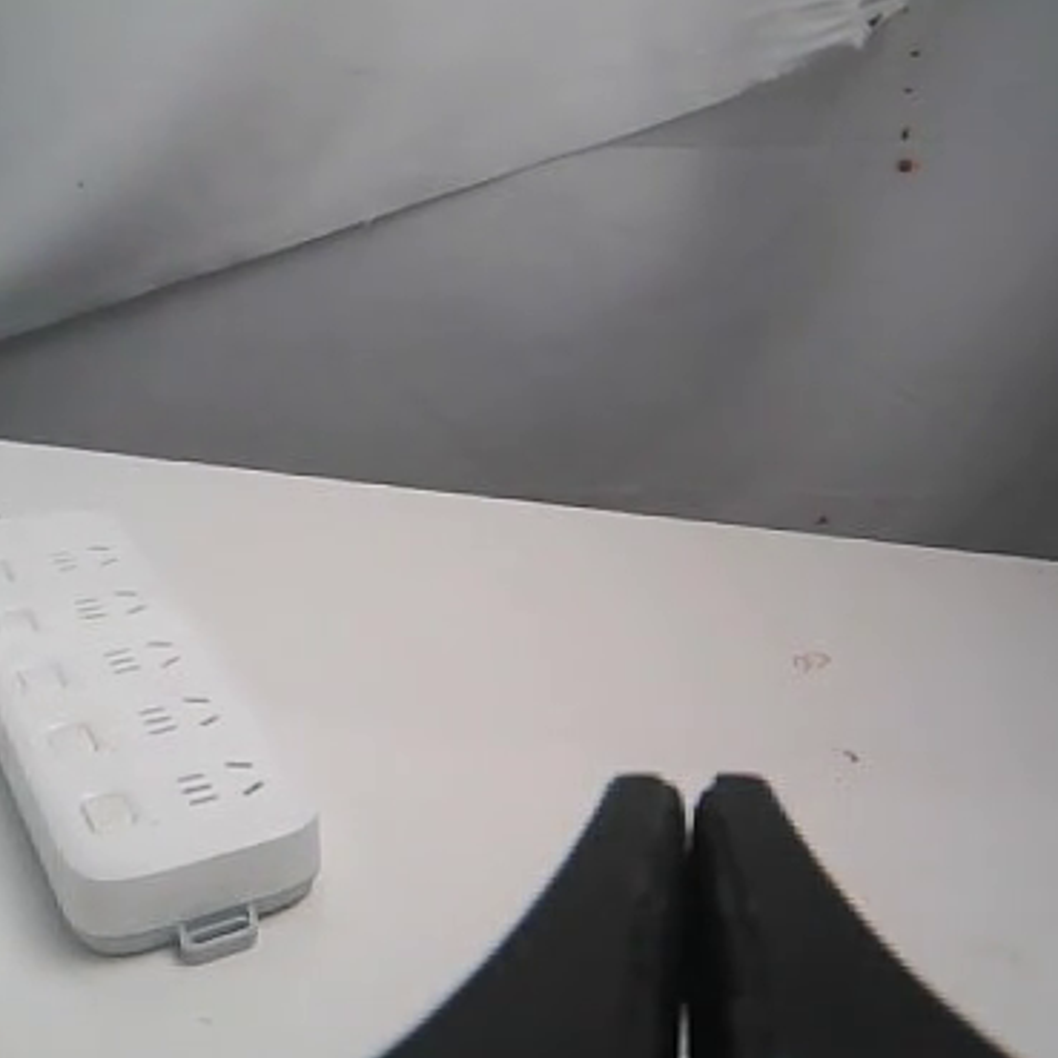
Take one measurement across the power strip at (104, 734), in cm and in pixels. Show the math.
Physical size ≈ 7.5 cm
Opposite edges: (6, 776), (231, 682)
Size in pixels = √((231 − 6)² + (776 − 682)²) = 244 px
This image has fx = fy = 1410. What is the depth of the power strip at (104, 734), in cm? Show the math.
Depth = focal length × physical size ÷ size in pixels = 1410 × 7.5 ÷ 244 = 43.3 cm
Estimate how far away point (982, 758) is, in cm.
54.5
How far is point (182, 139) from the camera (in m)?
0.898
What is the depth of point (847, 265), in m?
0.943
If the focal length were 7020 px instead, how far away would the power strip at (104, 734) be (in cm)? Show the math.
Depth = focal length × physical size ÷ size in pixels = 7020 × 7.5 ÷ 244 = 215.8 cm
